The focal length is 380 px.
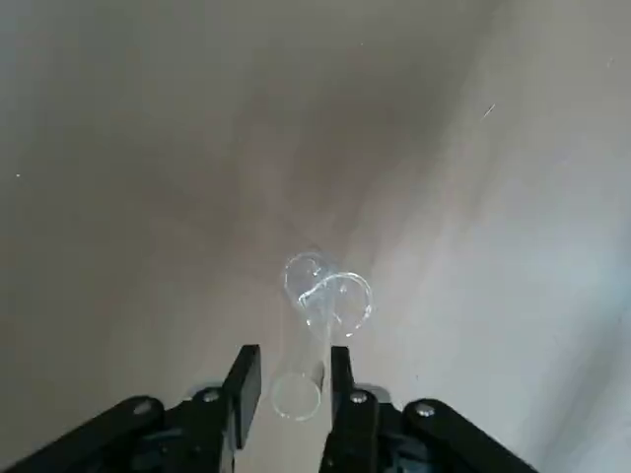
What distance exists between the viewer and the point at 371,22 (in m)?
0.265

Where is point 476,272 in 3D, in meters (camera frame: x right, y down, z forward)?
(0.155, 0.030, 0.370)

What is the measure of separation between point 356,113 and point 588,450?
0.596 meters

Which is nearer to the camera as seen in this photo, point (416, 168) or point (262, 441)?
point (416, 168)

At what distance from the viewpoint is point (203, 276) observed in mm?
272

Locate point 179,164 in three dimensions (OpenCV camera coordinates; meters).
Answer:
(-0.088, -0.050, 0.246)

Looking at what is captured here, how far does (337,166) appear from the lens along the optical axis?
28.6 cm

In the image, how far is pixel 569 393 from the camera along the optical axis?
48.9 centimetres

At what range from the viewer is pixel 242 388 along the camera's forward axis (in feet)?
0.385

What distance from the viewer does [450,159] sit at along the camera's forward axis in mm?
322

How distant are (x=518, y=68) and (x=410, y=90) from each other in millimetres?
108

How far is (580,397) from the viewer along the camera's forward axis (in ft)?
1.639

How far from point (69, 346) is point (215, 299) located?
0.098 metres

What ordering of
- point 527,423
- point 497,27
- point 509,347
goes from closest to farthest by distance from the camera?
point 497,27 → point 509,347 → point 527,423

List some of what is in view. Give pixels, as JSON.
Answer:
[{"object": "small beaker", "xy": [327, 294]}]

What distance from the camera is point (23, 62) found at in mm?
203

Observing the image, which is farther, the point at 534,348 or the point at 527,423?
the point at 527,423

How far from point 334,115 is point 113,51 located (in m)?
0.142
